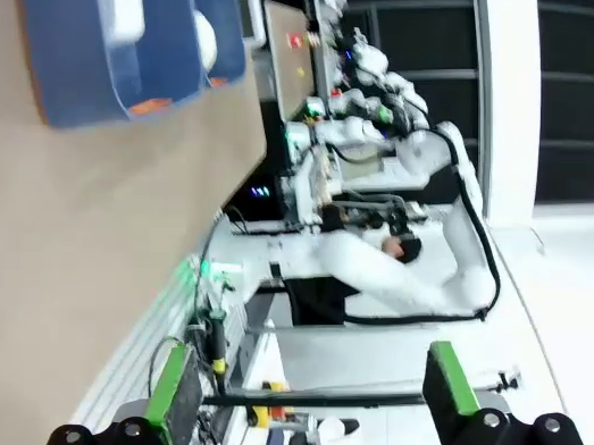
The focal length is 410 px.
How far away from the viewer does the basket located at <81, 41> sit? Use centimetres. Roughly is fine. 28
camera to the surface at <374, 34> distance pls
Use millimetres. 3749
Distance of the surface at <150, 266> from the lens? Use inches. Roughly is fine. 20
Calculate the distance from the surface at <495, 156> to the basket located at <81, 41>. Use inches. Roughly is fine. 168
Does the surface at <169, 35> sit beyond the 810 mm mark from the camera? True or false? false
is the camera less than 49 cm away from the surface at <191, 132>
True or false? false
